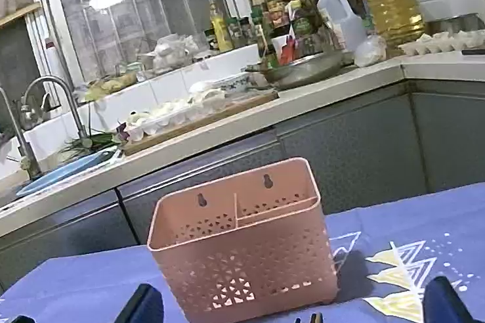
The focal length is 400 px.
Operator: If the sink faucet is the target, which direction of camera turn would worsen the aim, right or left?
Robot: Right
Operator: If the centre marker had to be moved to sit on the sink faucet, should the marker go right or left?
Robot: Left
